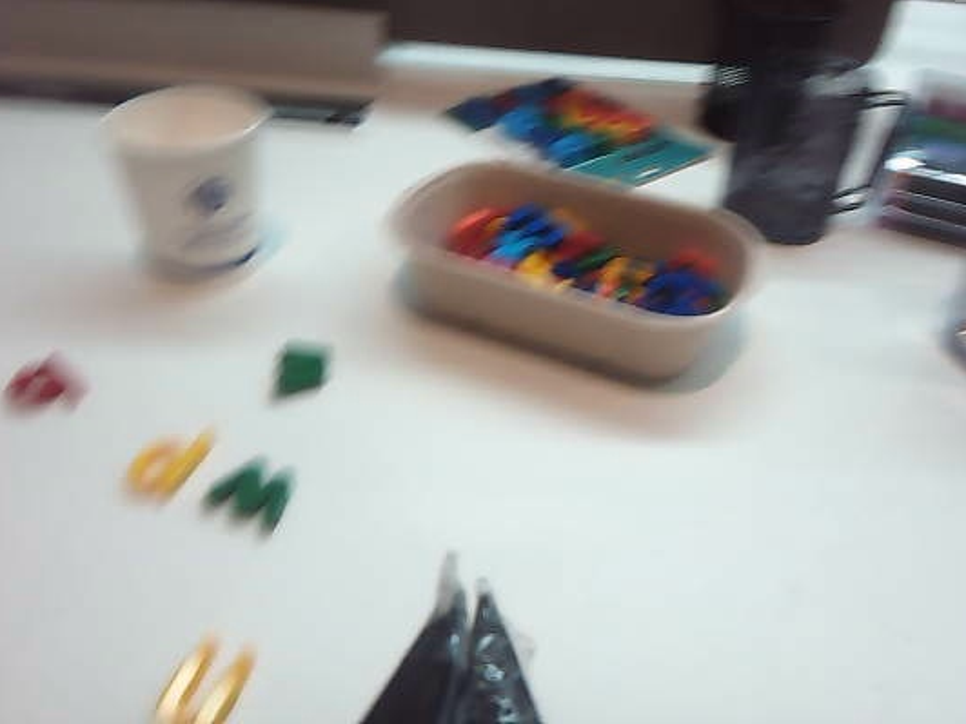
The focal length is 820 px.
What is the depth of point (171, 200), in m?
0.399
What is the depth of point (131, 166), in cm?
38.8
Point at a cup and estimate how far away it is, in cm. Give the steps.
Location: (197, 153)
Endpoints: (176, 88), (235, 263)
Apparent size = √((235 - 176)² + (263 - 88)²) = 185 px
True size ≈ 9.6 cm
Distance from the camera = focal length × true size / apparent size = 820 × 9.6 / 185 = 42.6 cm
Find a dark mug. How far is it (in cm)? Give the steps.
Location: (798, 129)
Endpoints: (769, 238), (840, 61)
Apparent size = √((840 - 769)² + (238 - 61)²) = 191 px
True size ≈ 11.5 cm
Distance from the camera = focal length × true size / apparent size = 820 × 11.5 / 191 = 49.4 cm
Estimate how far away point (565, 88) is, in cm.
67.4
